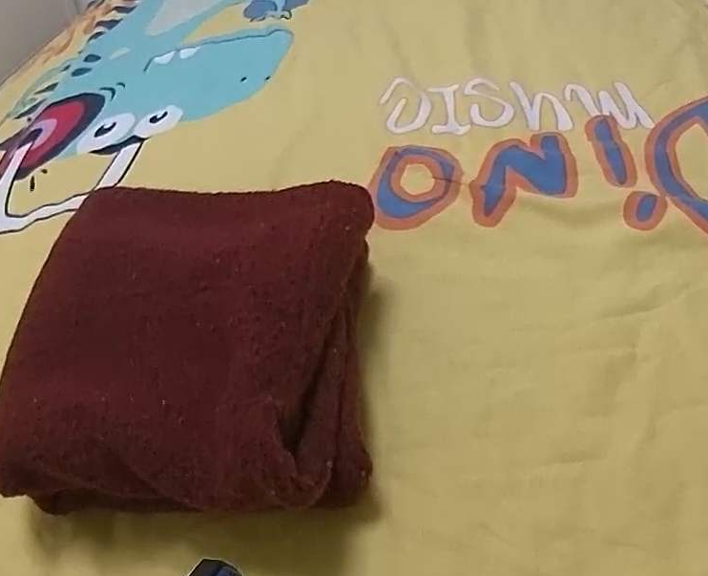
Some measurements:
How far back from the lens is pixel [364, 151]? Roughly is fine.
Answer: 537 mm
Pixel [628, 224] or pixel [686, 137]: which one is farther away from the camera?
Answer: pixel [686, 137]
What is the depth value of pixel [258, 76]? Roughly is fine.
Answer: 725 mm
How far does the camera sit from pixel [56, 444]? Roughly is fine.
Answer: 292 mm
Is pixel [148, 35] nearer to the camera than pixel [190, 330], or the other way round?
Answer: pixel [190, 330]
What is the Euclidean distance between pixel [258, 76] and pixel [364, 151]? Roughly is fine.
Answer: 275 mm
